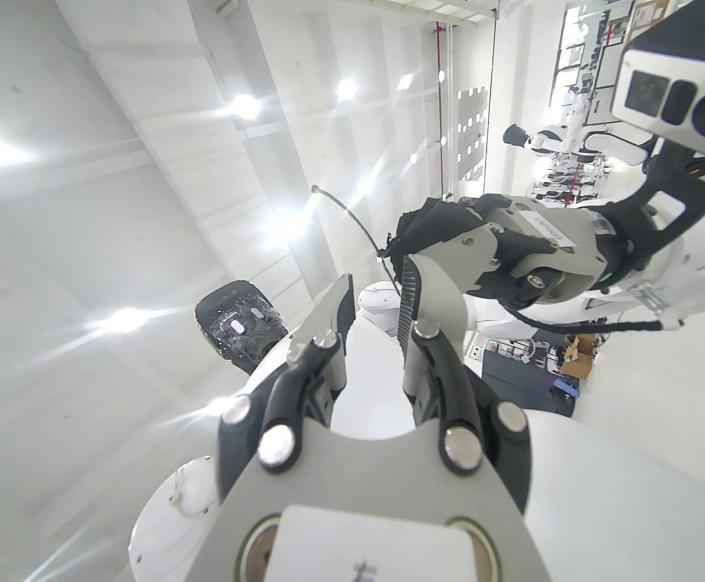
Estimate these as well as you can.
- distance from camera to the spot at pixel (541,53) (meters): 4.97
- sensor-to-spot at pixel (362,106) distance (meters): 4.96
- the spot at pixel (475,172) depth (from camera) (meters): 7.01
